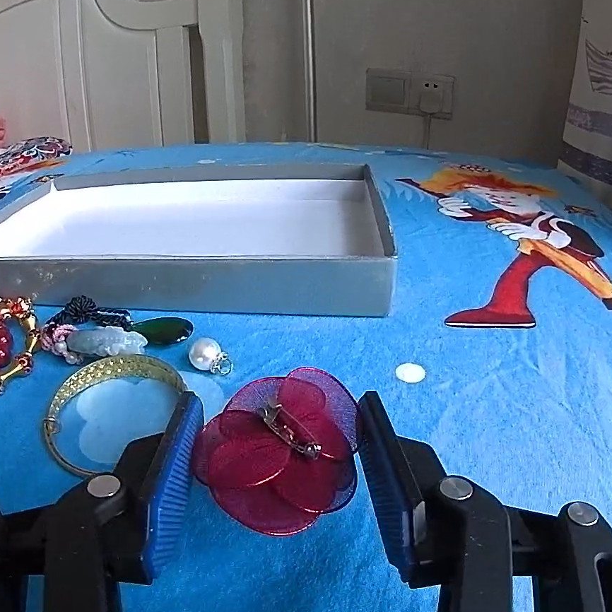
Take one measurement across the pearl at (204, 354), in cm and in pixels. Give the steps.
True size ≈ 1.9 cm
Edges: (189, 349), (232, 363)
Size in pixels = √((232 - 189)² + (363 - 349)²) = 45 px
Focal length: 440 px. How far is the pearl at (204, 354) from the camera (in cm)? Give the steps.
Depth = focal length · true size / size in pixels = 440 · 1.9 / 45 = 18.6 cm
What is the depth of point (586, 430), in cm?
13.5
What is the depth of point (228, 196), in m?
0.35
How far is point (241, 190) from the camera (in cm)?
34.7
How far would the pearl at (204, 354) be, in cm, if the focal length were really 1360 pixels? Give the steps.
Depth = focal length · true size / size in pixels = 1360 · 1.9 / 45 = 57.4 cm
